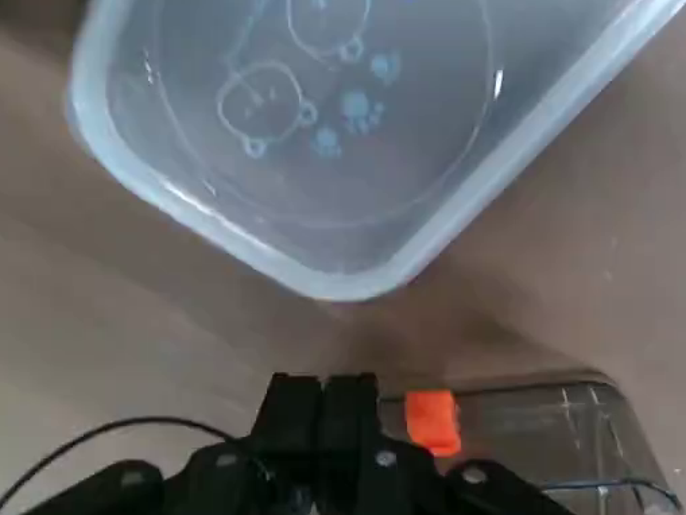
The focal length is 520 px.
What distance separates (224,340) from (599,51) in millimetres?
151

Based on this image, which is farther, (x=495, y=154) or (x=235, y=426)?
(x=235, y=426)

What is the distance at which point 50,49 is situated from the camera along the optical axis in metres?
0.14

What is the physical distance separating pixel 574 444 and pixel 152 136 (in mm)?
164

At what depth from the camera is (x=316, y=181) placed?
0.15 meters

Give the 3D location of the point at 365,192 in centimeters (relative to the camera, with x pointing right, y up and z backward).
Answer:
(0.7, 1.9, -15.1)

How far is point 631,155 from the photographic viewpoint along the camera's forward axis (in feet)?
0.44

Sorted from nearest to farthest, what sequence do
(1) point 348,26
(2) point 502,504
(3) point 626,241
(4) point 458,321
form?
(2) point 502,504 → (1) point 348,26 → (3) point 626,241 → (4) point 458,321

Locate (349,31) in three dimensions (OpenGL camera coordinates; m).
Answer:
(0.002, 0.056, -0.128)

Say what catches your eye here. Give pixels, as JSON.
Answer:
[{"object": "clear plastic container", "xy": [325, 85]}]

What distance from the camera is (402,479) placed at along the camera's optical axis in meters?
0.10

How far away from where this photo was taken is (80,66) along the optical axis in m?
0.14

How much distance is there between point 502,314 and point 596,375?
0.04 metres

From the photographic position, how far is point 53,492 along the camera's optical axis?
27.1cm

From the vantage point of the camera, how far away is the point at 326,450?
0.11 metres

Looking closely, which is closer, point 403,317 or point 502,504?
point 502,504

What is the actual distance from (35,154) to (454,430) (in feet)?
0.52

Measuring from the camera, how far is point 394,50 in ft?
0.42
